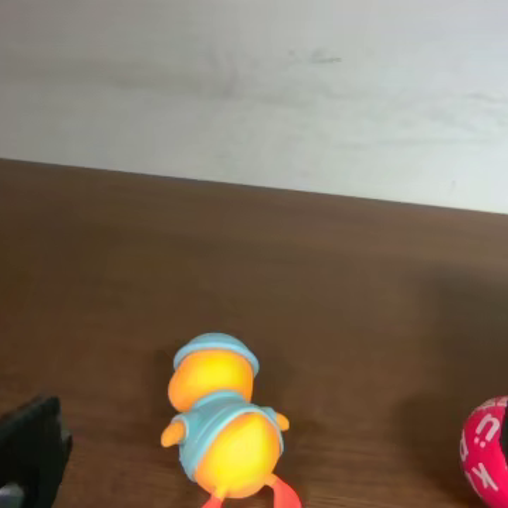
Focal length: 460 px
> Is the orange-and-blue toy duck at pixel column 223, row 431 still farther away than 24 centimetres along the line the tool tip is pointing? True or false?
false
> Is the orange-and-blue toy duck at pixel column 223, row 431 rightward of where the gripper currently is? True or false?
false
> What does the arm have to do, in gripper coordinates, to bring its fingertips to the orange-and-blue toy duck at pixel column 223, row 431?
3.5 centimetres to the left; 11.8 centimetres down; 10.5 centimetres forward
